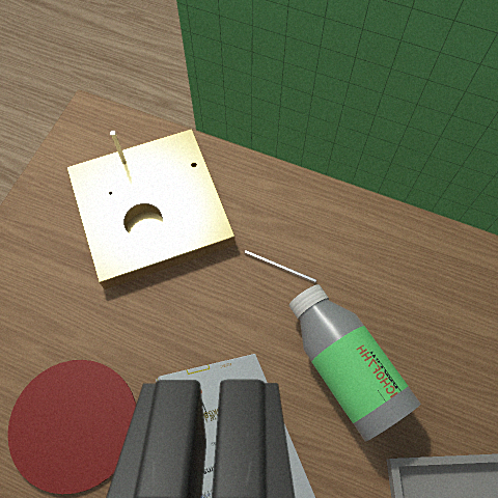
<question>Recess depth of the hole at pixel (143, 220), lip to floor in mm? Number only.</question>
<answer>17</answer>
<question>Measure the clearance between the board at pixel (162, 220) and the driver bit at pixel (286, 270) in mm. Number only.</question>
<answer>11</answer>
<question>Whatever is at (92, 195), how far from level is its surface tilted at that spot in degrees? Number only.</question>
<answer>0</answer>
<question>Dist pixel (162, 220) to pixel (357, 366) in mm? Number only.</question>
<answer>216</answer>
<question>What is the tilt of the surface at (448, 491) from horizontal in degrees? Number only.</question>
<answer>0</answer>
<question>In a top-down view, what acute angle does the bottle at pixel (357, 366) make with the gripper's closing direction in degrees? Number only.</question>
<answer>58</answer>
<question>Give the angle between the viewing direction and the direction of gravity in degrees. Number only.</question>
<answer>23</answer>
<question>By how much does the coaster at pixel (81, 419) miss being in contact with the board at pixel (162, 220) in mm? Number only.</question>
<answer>62</answer>
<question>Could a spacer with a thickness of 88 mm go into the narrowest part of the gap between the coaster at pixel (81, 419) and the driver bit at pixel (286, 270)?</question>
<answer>Yep</answer>
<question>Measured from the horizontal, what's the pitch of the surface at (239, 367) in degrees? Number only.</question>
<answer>37</answer>
